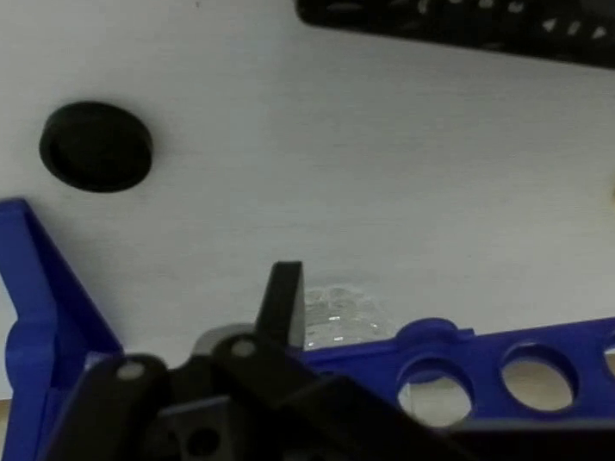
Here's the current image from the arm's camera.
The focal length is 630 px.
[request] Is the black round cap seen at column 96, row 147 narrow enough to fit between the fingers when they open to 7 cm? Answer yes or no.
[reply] yes
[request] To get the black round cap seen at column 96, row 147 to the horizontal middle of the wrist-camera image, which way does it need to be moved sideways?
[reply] right
